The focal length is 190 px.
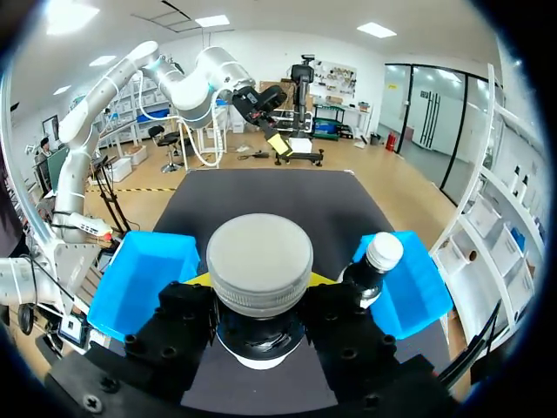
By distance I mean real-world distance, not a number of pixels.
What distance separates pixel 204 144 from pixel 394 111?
169.82 inches

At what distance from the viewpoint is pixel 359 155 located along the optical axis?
3.020 m

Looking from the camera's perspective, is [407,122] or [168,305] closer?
[168,305]

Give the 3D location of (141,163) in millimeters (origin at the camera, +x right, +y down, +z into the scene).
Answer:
(-2128, -683, 2508)

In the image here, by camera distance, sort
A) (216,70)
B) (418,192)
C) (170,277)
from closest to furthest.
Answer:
(170,277)
(216,70)
(418,192)

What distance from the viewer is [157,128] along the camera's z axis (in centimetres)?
208.4

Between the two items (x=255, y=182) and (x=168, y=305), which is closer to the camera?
(x=168, y=305)

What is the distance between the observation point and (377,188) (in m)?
2.140

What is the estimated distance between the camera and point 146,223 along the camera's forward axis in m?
1.470

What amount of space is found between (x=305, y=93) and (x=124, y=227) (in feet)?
8.523

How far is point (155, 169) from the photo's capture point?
7.617ft

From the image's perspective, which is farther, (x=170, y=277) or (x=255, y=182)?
(x=255, y=182)

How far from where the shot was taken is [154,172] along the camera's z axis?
7.354 feet

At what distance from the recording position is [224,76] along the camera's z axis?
0.355 meters

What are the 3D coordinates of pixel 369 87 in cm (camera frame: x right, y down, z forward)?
(251.6, -289.9, 339.1)

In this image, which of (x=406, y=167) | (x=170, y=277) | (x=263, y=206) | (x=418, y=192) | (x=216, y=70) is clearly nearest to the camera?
(x=170, y=277)

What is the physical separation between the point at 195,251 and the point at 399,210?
2.230 meters

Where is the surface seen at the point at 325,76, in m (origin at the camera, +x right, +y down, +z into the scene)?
(1.293, -2.913, 3.315)

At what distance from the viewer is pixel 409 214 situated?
1.714 m

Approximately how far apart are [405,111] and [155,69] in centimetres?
455.7

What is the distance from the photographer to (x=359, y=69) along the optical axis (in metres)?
3.128

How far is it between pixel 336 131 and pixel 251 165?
246.8 cm

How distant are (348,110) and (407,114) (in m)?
1.446
